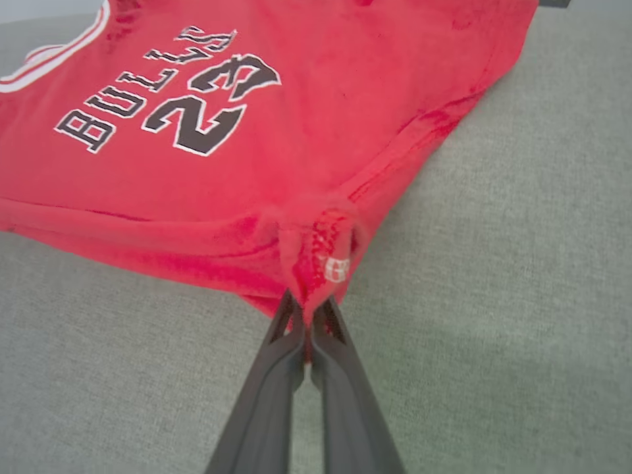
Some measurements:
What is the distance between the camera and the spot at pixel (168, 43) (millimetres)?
about 269 millimeters

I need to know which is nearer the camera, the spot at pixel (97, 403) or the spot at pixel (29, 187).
the spot at pixel (97, 403)

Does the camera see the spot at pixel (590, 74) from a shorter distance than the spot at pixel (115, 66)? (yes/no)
yes

